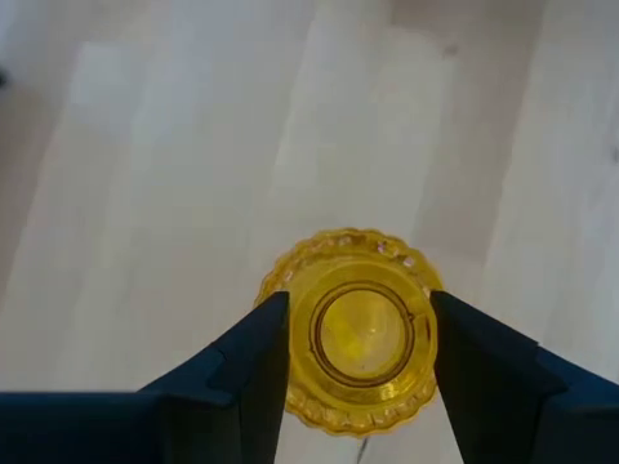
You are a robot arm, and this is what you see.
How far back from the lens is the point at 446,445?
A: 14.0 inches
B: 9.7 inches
B

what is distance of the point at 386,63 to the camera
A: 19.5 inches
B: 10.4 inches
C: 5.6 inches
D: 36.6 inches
B

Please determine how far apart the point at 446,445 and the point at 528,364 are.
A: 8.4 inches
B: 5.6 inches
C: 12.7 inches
A

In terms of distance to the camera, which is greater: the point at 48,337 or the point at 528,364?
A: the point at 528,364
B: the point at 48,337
B

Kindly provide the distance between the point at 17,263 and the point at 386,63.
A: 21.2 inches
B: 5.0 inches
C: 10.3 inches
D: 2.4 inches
C

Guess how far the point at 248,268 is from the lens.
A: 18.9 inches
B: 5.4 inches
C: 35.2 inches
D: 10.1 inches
D

